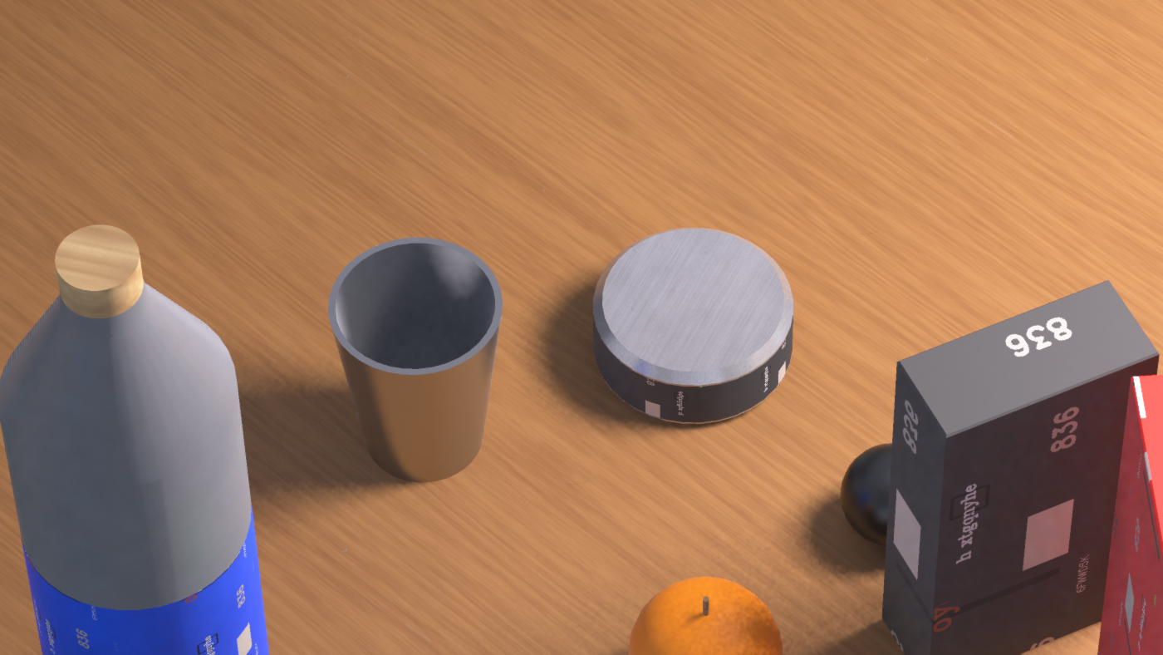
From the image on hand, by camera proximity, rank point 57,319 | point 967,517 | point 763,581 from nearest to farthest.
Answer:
point 57,319 < point 967,517 < point 763,581

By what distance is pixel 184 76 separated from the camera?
2.195 m

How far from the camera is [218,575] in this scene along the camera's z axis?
6.028 ft

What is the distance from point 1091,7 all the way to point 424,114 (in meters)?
0.307

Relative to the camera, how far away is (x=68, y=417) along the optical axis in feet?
5.772

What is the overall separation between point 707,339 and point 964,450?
0.717 ft

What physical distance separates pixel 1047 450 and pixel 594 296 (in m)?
0.262

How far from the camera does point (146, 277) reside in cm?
212.5

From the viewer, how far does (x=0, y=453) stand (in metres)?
2.068

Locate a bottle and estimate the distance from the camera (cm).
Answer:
(130, 468), 176.5 cm

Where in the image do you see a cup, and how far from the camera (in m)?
[418,352], 2.066 m

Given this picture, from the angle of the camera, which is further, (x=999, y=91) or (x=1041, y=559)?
(x=999, y=91)

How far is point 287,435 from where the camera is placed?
6.795 ft

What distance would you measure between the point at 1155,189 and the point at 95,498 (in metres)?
0.581

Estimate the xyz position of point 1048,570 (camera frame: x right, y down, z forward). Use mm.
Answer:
(187, 97, 1956)

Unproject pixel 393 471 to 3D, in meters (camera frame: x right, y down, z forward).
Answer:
(-0.079, 0.061, 2.053)

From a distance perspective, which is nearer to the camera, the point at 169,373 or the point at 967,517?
the point at 169,373

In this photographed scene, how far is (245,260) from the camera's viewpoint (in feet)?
6.987

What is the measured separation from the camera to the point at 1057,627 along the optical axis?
1994 millimetres
